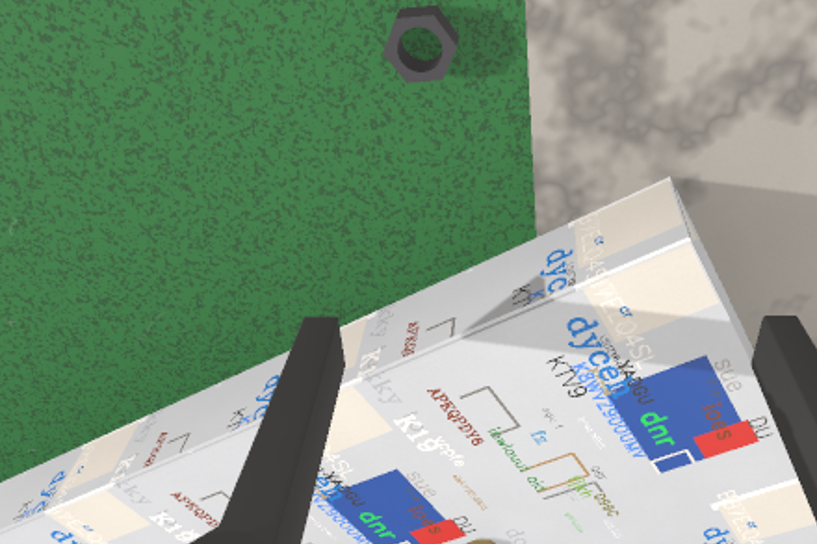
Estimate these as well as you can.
the surface at (x=164, y=64) forward offset from fingertips along the gripper's pointing direction - 4.1 centimetres
closer to gripper tips (the nut, the surface at (x=93, y=34)) - The nut
side shift to align with the book - 0.9 centimetres left
forward distance from the jaw tips along the gripper's pointing direction to the book - 1.4 centimetres
sideways offset of the surface at (x=164, y=64) from fingertips - 8.0 centimetres left
